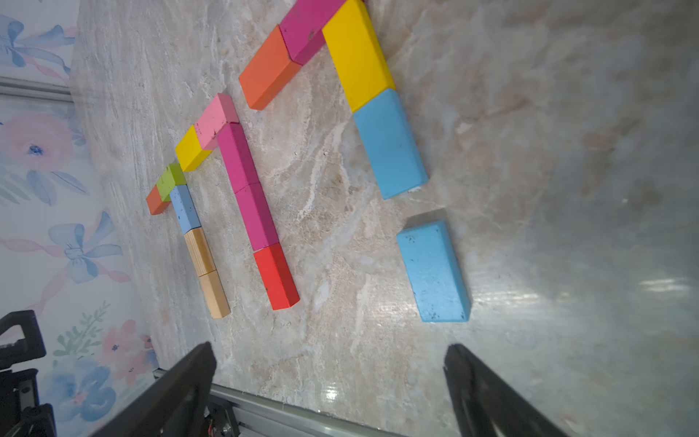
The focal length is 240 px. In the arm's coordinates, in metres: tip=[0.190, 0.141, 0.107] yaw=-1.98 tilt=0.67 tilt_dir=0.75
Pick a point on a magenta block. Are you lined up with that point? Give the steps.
Magenta block: at (302, 30)
Spot straight below the gripper: (411, 277)
Error right in the picture: about -0.088 m
Error up in the picture: about 0.156 m
Picture right, in the arm's axes = (cos(yaw), sin(yaw)) = (cos(-1.98), sin(-1.98)) = (-0.398, -0.917)
Picture up, in the arm's axes = (-sin(yaw), cos(yaw)) = (0.917, -0.398)
Move = error right * picture right + error up * picture up = -0.088 * (-0.398, -0.917) + 0.156 * (0.917, -0.398) = (0.178, 0.019) m
New position = tip + move = (0.190, 0.141) + (0.178, 0.019) = (0.368, 0.160) m
Distance to move = sqrt(0.178^2 + 0.019^2) = 0.179 m
Lined up (within 0.02 m)? 0.179 >= 0.02, so no
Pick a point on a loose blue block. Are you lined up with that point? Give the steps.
Loose blue block: at (435, 271)
Spot straight below the gripper: (411, 277)
Error right in the picture: about 0.015 m
Error up in the picture: about 0.009 m
Picture right, in the arm's axes = (cos(yaw), sin(yaw)) = (cos(-1.98), sin(-1.98)) = (-0.398, -0.917)
Picture up, in the arm's axes = (-sin(yaw), cos(yaw)) = (0.917, -0.398)
Move = error right * picture right + error up * picture up = 0.015 * (-0.398, -0.917) + 0.009 * (0.917, -0.398) = (0.002, -0.017) m
New position = tip + move = (0.190, 0.141) + (0.002, -0.017) = (0.192, 0.124) m
Distance to move = sqrt(0.002^2 + (-0.017)^2) = 0.017 m
Lined up (within 0.02 m)? 0.017 < 0.02, so yes
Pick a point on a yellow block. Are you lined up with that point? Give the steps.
Yellow block: at (354, 53)
Spot straight below the gripper: (411, 277)
Error right in the picture: about -0.045 m
Error up in the picture: about 0.133 m
Picture right, in the arm's axes = (cos(yaw), sin(yaw)) = (cos(-1.98), sin(-1.98)) = (-0.398, -0.917)
Picture up, in the arm's axes = (-sin(yaw), cos(yaw)) = (0.917, -0.398)
Move = error right * picture right + error up * picture up = -0.045 * (-0.398, -0.917) + 0.133 * (0.917, -0.398) = (0.140, -0.012) m
New position = tip + move = (0.190, 0.141) + (0.140, -0.012) = (0.330, 0.129) m
Distance to move = sqrt(0.140^2 + (-0.012)^2) = 0.141 m
Lined up (within 0.02 m)? 0.141 >= 0.02, so no
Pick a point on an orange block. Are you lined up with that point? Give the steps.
Orange block: at (269, 69)
Spot straight below the gripper: (411, 277)
Error right in the picture: about -0.124 m
Error up in the picture: about 0.138 m
Picture right, in the arm's axes = (cos(yaw), sin(yaw)) = (cos(-1.98), sin(-1.98)) = (-0.398, -0.917)
Picture up, in the arm's axes = (-sin(yaw), cos(yaw)) = (0.917, -0.398)
Move = error right * picture right + error up * picture up = -0.124 * (-0.398, -0.917) + 0.138 * (0.917, -0.398) = (0.176, 0.059) m
New position = tip + move = (0.190, 0.141) + (0.176, 0.059) = (0.366, 0.200) m
Distance to move = sqrt(0.176^2 + 0.059^2) = 0.186 m
Lined up (within 0.02 m)? 0.186 >= 0.02, so no
